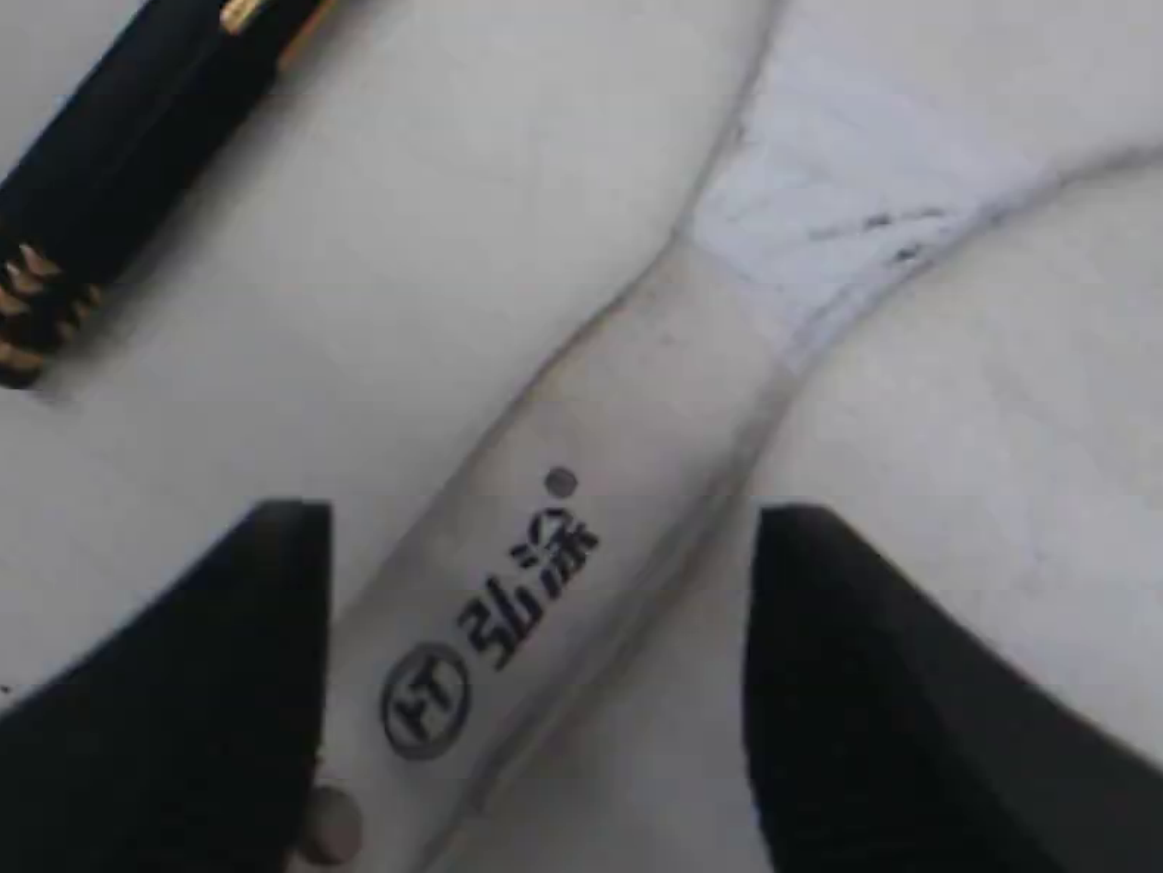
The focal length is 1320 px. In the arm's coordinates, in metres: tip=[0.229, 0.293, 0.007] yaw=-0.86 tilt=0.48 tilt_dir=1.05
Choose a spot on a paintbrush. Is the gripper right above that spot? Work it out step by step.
Paintbrush: at (631, 403)
Going straight down, the gripper lands at: (575, 567)
Error right in the picture ≈ 0.006 m
Error up in the picture ≈ 0.018 m
Picture right, in the arm's axes = (cos(yaw), sin(yaw)) = (cos(-0.86), sin(-0.86)) = (0.652, -0.758)
Picture up, in the arm's axes = (-sin(yaw), cos(yaw)) = (0.758, 0.652)
Move = error right * picture right + error up * picture up = 0.006 * (0.652, -0.758) + 0.018 * (0.758, 0.652) = (0.018, 0.007) m
New position = tip + move = (0.229, 0.293) + (0.018, 0.007) = (0.247, 0.300) m
Distance to move = sqrt(0.018^2 + 0.007^2) = 0.019 m
Lined up (within 0.02 m)? 0.019 < 0.02, so yes
